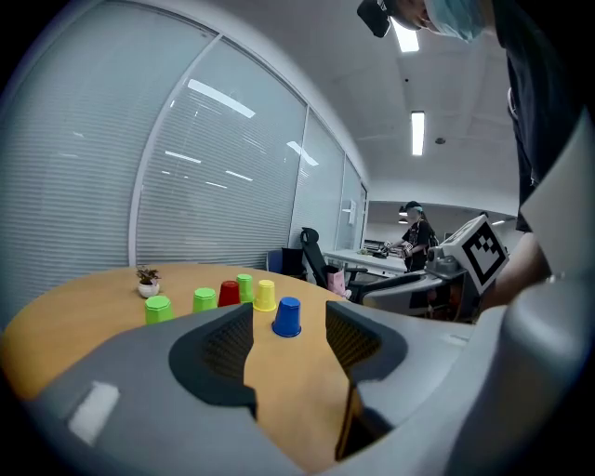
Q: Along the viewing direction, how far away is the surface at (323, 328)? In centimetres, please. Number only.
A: 32.3
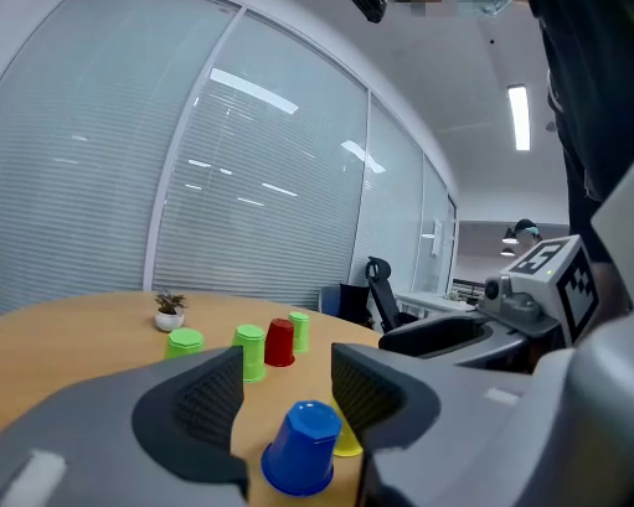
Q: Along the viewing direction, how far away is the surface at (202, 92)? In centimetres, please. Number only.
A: 57.4
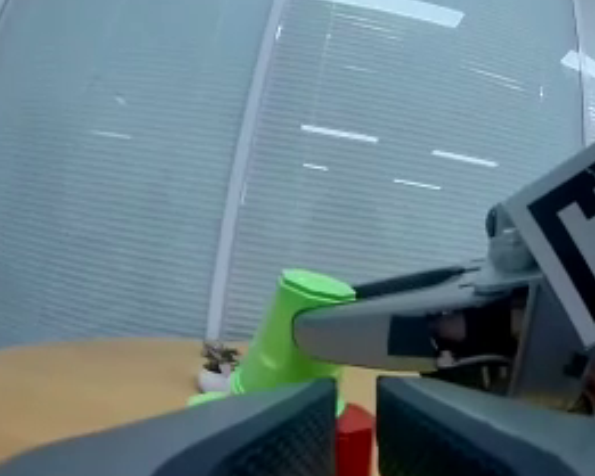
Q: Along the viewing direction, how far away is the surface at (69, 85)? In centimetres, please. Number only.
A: 96.0
